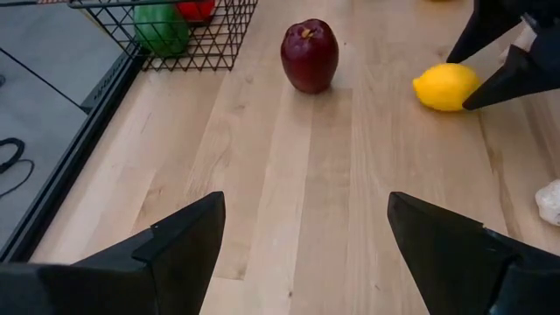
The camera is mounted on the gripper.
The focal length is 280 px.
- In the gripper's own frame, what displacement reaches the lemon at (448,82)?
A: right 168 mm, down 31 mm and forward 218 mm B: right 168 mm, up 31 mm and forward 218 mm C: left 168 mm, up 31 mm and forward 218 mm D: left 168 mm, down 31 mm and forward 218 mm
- B
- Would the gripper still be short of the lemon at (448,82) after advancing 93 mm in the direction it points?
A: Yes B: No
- A
